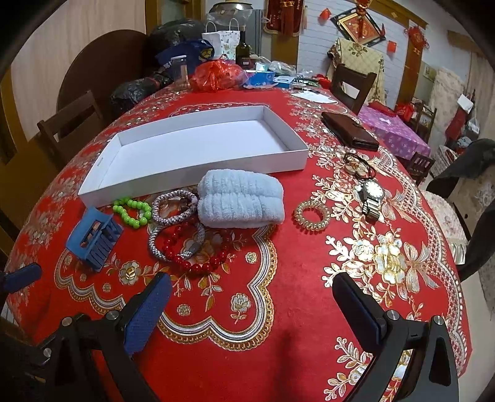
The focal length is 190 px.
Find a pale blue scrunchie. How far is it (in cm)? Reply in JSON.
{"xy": [241, 203], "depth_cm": 15.7}
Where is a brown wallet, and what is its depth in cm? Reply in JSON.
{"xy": [350, 130], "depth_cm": 33.8}
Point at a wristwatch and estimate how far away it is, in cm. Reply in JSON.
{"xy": [373, 193], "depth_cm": 21.6}
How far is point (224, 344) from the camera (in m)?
0.124
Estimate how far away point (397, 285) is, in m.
0.147
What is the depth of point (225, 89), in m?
0.629
